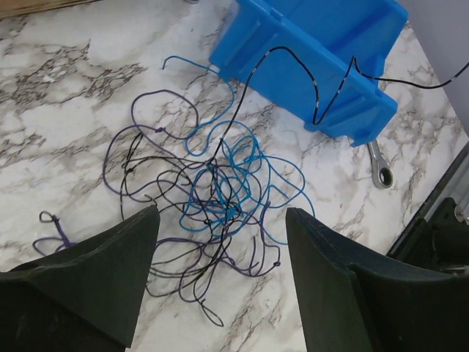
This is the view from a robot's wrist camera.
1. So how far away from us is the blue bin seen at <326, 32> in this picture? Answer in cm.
40.2
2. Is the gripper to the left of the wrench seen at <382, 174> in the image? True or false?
True
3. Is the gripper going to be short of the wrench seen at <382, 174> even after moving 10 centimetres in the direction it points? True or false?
True
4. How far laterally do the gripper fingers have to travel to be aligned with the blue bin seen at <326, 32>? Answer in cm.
13.4 to the right
